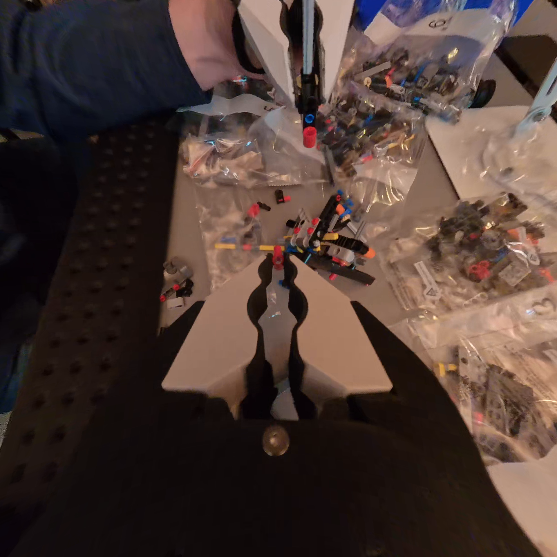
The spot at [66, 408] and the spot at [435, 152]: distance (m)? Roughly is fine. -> Around 0.45 meters.
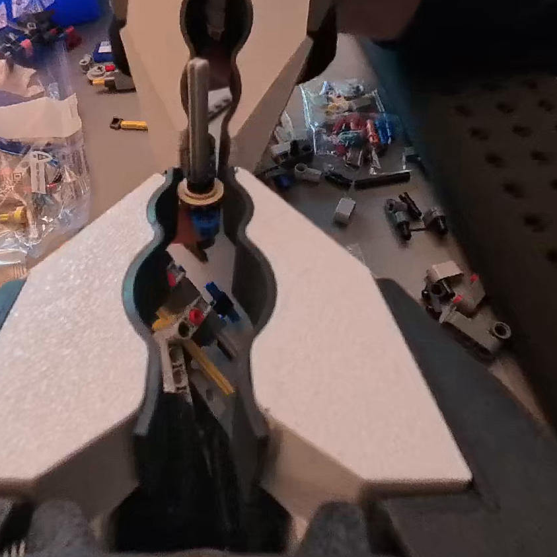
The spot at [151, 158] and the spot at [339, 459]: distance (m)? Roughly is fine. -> Around 0.29 meters.
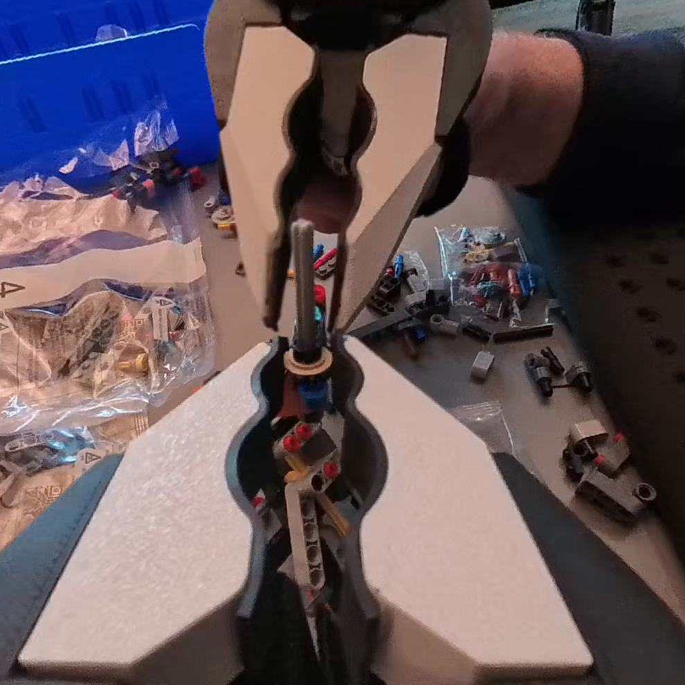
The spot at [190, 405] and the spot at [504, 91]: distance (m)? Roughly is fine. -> Around 0.24 meters.
